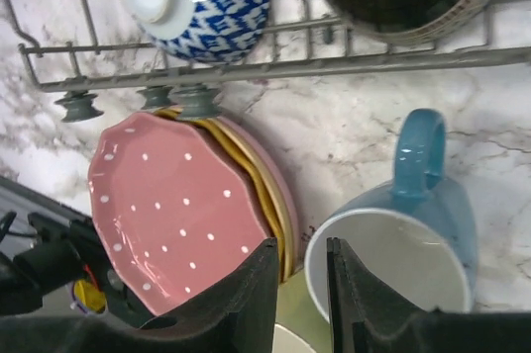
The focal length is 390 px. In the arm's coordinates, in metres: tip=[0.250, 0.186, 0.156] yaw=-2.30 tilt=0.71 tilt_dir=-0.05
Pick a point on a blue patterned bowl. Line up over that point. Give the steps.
Blue patterned bowl: at (199, 4)
Where the gripper would land: (346, 212)
Offset right in the picture ≈ -0.122 m
Offset up in the picture ≈ 0.102 m
Picture right, in the arm's axes = (cos(yaw), sin(yaw)) = (cos(-2.30), sin(-2.30)) = (-0.666, -0.746)
Picture up, in the arm's axes = (-sin(yaw), cos(yaw)) = (0.746, -0.666)
Move = offset right × picture right + offset up × picture up = -0.122 × (-0.666, -0.746) + 0.102 × (0.746, -0.666) = (0.157, 0.023) m
New position = tip + move = (0.250, 0.186) + (0.157, 0.023) = (0.407, 0.209) m
Distance to move = √(0.157² + 0.023²) = 0.159 m
Lined up to begin with (within 0.02 m)? 0.159 ≥ 0.02, so no
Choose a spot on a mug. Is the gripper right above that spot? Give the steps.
Mug: at (397, 214)
Where the gripper would land: (346, 212)
Offset right in the picture ≈ 0.024 m
Offset up in the picture ≈ 0.003 m
Picture right, in the arm's axes = (cos(yaw), sin(yaw)) = (cos(-2.30), sin(-2.30)) = (-0.666, -0.746)
Picture up, in the arm's axes = (-sin(yaw), cos(yaw)) = (0.746, -0.666)
Move = offset right × picture right + offset up × picture up = 0.024 × (-0.666, -0.746) + 0.003 × (0.746, -0.666) = (-0.014, -0.020) m
New position = tip + move = (0.250, 0.186) + (-0.014, -0.020) = (0.236, 0.166) m
Distance to move = √((-0.014)² + (-0.020)²) = 0.024 m
Lined up (within 0.02 m)? 0.024 ≥ 0.02, so no
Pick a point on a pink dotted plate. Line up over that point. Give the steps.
Pink dotted plate: at (179, 220)
Where the gripper would land: (346, 212)
Offset right in the picture ≈ -0.183 m
Offset up in the picture ≈ -0.061 m
Picture right, in the arm's axes = (cos(yaw), sin(yaw)) = (cos(-2.30), sin(-2.30)) = (-0.666, -0.746)
Picture up, in the arm's axes = (-sin(yaw), cos(yaw)) = (0.746, -0.666)
Move = offset right × picture right + offset up × picture up = -0.183 × (-0.666, -0.746) + (-0.061) × (0.746, -0.666) = (0.076, 0.177) m
New position = tip + move = (0.250, 0.186) + (0.076, 0.177) = (0.326, 0.363) m
Distance to move = √(0.076² + 0.177²) = 0.193 m
Lined up to begin with (within 0.02 m)? 0.193 ≥ 0.02, so no
